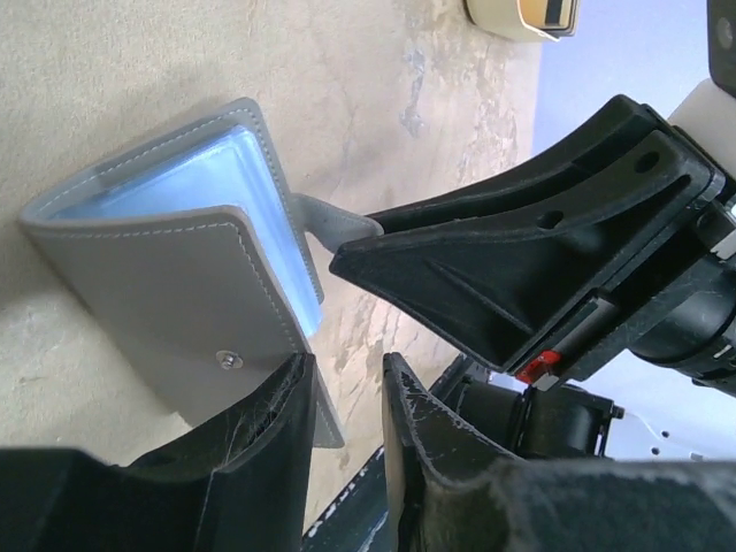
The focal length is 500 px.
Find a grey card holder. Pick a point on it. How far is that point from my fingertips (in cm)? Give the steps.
Where the fingertips would meet: at (348, 364), depth: about 14.8 cm
Grey card holder: at (168, 236), depth: about 11.8 cm
Ahead = object depth - fingertip depth = 11.8 - 14.8 = -3.0 cm
Right of the fingertips: about -4.2 cm
Down from the fingertips: about -3.6 cm
Total distance = sqrt(ahead^2 + right^2 + down^2) = sqrt((-3.0)^2 + (-4.2)^2 + (-3.6)^2) = 6.3 cm
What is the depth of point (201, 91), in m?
0.187
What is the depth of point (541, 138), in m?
0.665
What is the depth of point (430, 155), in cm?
37.6
